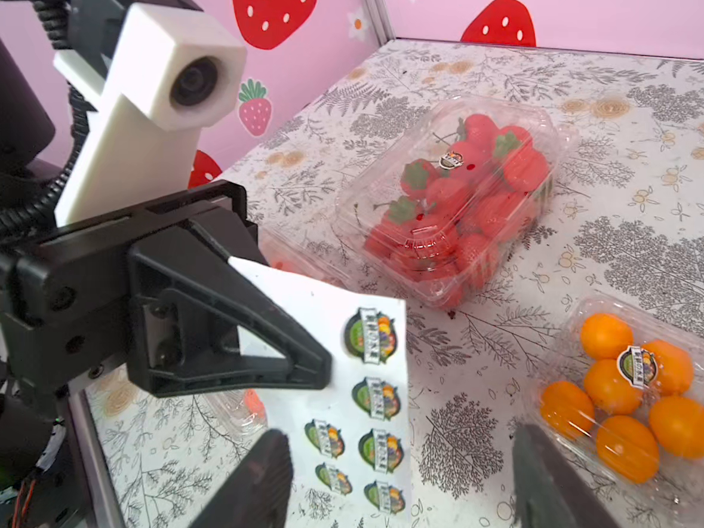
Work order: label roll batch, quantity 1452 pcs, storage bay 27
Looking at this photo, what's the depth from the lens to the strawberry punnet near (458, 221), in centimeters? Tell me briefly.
Roughly 33.3 centimetres.
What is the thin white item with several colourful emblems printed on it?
It is a sheet of stickers.
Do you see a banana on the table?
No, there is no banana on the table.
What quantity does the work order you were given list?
1452 pcs
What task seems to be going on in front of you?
Stickers from a sheet seem to be getting put onto clear fruit boxes.
